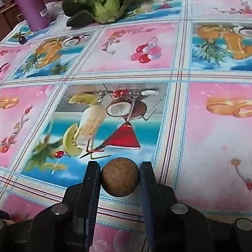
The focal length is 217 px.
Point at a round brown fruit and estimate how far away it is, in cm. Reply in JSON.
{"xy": [120, 177], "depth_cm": 11.0}
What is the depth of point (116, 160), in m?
0.118
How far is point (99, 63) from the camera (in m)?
0.287
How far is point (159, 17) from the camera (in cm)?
34.3
